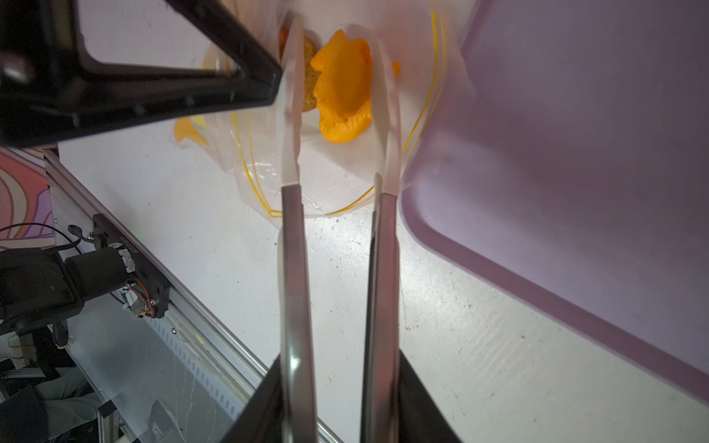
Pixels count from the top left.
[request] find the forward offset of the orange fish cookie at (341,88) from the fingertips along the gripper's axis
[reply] 10.9 cm
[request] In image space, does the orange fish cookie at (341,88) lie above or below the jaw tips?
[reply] Above
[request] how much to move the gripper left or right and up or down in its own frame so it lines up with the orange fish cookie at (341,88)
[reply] 0.3 cm left / 8.7 cm up
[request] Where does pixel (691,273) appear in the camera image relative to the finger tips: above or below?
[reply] Above
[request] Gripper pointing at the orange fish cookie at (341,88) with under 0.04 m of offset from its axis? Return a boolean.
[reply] False
